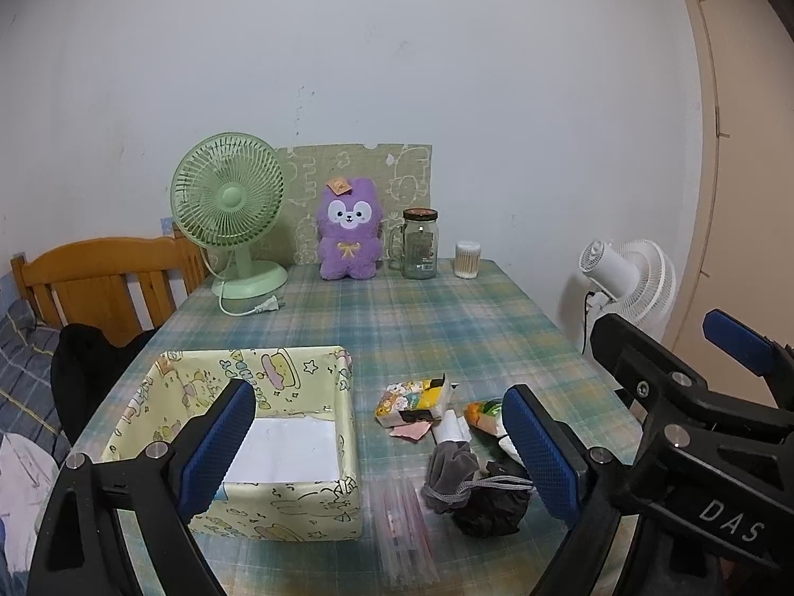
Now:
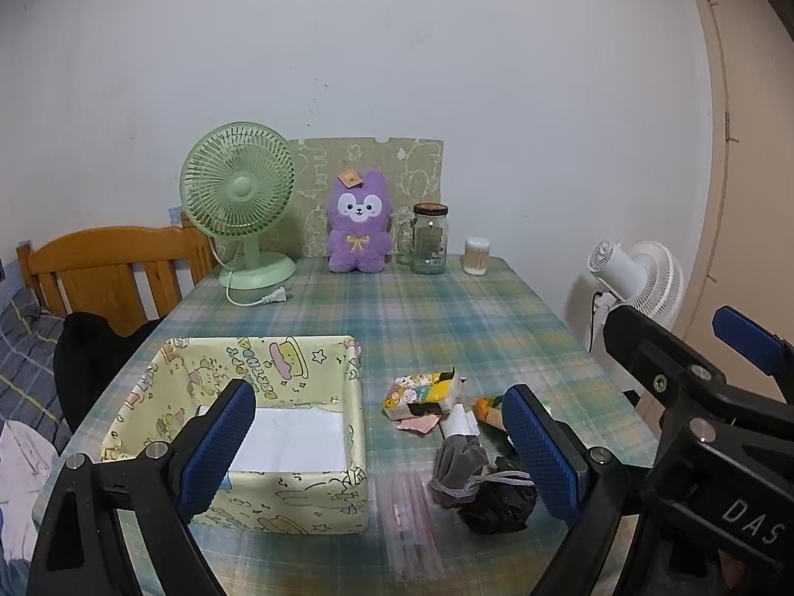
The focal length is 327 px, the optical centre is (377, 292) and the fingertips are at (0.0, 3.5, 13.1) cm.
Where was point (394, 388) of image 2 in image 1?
[385, 396]
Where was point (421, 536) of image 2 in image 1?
[415, 541]
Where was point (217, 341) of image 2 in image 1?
[209, 354]
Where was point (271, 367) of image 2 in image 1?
[264, 378]
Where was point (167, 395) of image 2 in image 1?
[163, 408]
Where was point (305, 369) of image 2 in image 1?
[297, 379]
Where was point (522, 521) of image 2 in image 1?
[514, 524]
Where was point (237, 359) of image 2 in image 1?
[230, 371]
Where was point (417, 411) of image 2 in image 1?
[409, 418]
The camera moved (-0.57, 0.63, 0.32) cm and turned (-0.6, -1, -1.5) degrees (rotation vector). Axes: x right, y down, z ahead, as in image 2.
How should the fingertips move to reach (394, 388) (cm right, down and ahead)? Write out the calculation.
Match in image 1: (385, 396)
Lens distortion: small
Without the rotation = (385, 396) rotated by (0.6, 1, 1.5) degrees = (388, 393)
Disparity in x = 388 - 394 = -6 px, too small to triangulate
Estimated depth ~ 35.0 cm
Right of the camera ~ 1.9 cm
Down from the camera ~ 10.7 cm
From the fingertips = (right, down, depth) - fingertips = (1.9, 10.7, 35.0) - (0.0, 3.5, 13.1) = (1.9, 7.2, 21.9) cm
Between the fingers? no
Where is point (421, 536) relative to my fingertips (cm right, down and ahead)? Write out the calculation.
Match in image 1: (415, 541)
Lens distortion: too large to triangulate
Estimated depth ~ 20.9 cm
Right of the camera ~ 3.6 cm
Down from the camera ~ 19.8 cm
From the fingertips = (right, down, depth) - fingertips = (3.6, 19.8, 20.9) - (0.0, 3.5, 13.1) = (3.6, 16.3, 7.8) cm
Between the fingers? no
